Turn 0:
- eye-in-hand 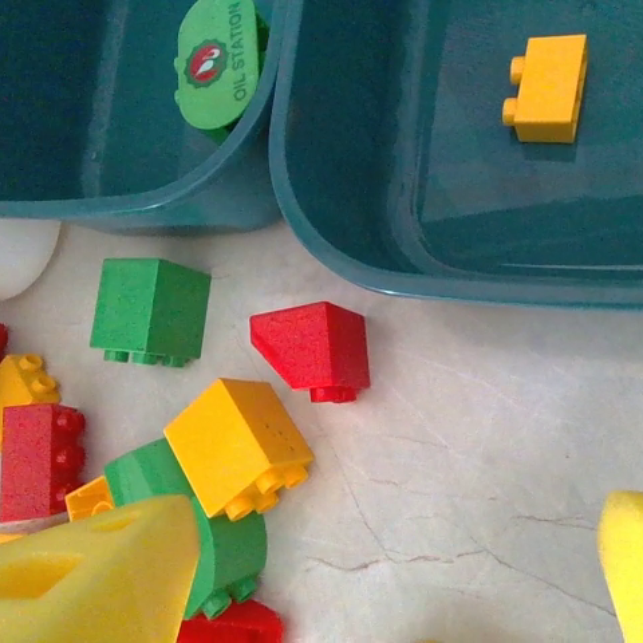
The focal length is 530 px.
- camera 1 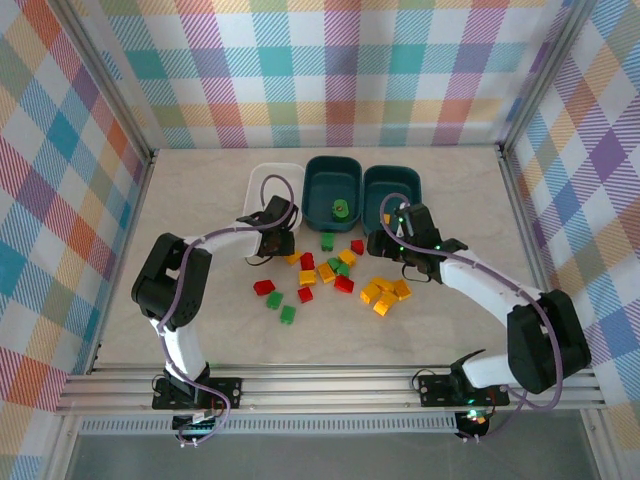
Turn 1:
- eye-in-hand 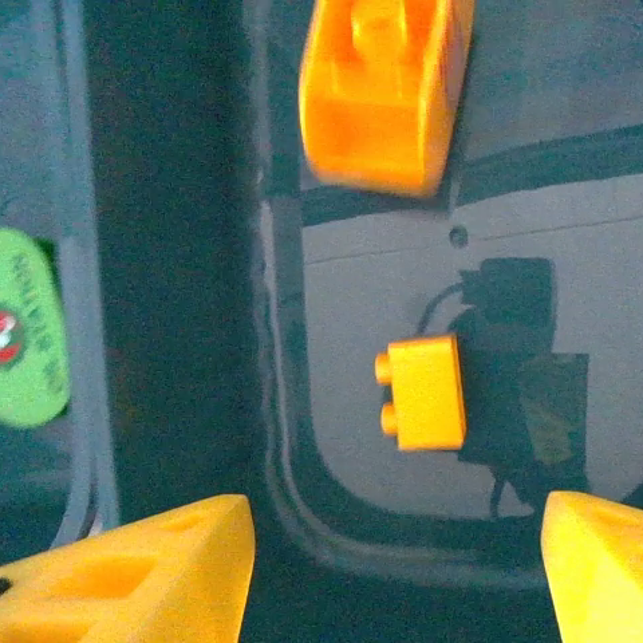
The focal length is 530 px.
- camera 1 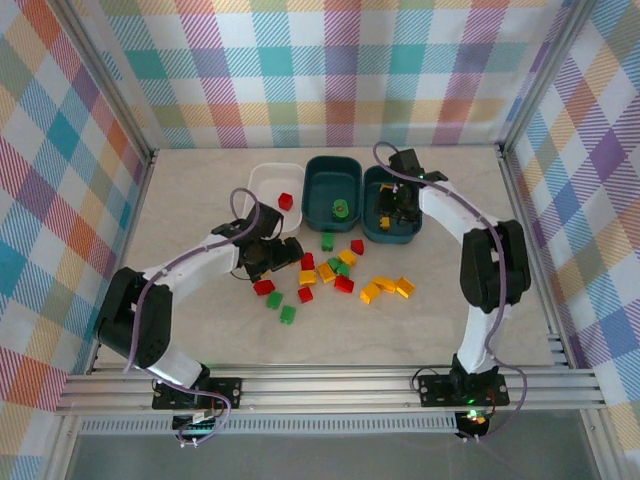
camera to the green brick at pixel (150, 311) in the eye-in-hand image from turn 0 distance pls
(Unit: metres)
0.208 m.

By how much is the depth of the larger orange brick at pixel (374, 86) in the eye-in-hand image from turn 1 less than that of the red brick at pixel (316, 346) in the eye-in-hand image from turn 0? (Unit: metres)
0.046 m.

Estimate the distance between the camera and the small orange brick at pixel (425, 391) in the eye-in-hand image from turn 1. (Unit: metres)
0.155 m.

